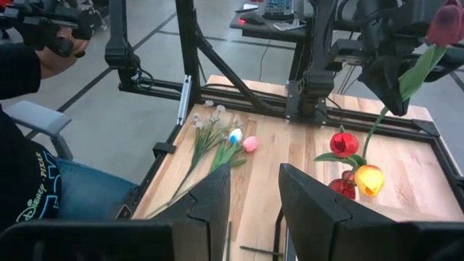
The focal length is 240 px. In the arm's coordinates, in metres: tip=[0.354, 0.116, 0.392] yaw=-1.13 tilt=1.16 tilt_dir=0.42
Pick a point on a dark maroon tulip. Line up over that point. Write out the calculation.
Dark maroon tulip: at (443, 26)
Going straight down, the gripper lands: below the picture
Gap right in the picture ≈ 0.217 m
Gap up in the picture ≈ 0.197 m
Picture right, in the arm's axes = (cos(yaw), sin(yaw)) = (cos(-1.13), sin(-1.13)) = (0.427, -0.904)
Picture up, in the arm's axes = (-sin(yaw), cos(yaw)) = (0.904, 0.427)
Move = gap right × picture right + gap up × picture up = 0.217 × (0.427, -0.904) + 0.197 × (0.904, 0.427) = (0.271, -0.112) m
Goal = tip + move = (0.354, 0.116) + (0.271, -0.112) = (0.625, 0.004) m
Length of the move = √(0.271² + (-0.112)²) = 0.293 m
Lined up to begin with (within 0.02 m)? 0.293 ≥ 0.02, so no
